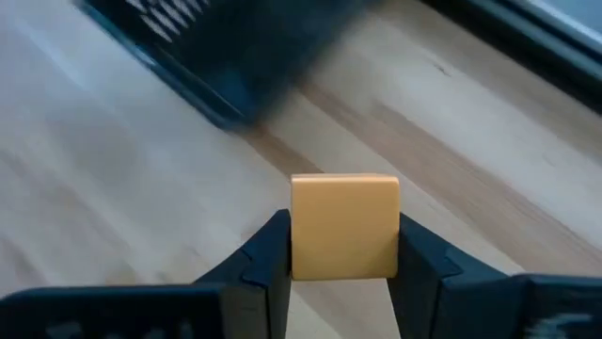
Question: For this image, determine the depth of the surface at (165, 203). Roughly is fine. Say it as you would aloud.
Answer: Eighteen centimetres

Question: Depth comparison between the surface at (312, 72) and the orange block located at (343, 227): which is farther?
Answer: The surface at (312, 72)

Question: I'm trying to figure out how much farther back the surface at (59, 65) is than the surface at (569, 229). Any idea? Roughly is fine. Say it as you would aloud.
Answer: Four centimetres

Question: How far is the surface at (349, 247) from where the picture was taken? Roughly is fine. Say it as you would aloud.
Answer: Eight centimetres

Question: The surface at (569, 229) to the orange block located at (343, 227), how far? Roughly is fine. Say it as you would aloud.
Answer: Fifteen centimetres

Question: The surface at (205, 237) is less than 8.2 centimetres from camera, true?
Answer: No

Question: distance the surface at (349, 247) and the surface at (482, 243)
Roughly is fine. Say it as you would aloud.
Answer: Twelve centimetres

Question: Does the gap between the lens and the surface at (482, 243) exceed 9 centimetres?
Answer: Yes

